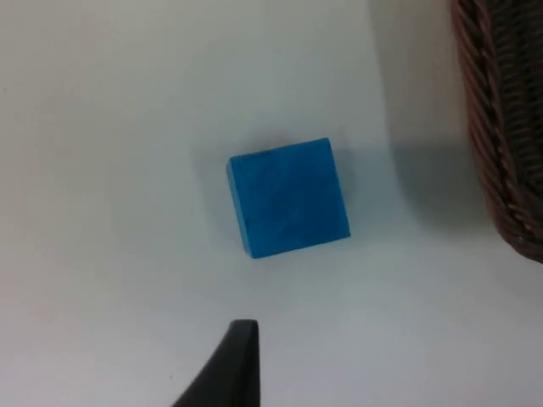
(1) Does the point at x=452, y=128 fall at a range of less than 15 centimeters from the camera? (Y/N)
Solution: N.
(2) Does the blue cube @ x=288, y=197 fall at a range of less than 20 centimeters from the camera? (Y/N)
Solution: N.
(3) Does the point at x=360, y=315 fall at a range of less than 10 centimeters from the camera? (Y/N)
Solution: N.
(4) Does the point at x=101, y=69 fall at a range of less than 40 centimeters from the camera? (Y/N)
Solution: Y.
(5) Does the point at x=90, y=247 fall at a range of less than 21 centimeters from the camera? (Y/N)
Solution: N.
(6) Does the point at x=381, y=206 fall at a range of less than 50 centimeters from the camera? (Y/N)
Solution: Y.
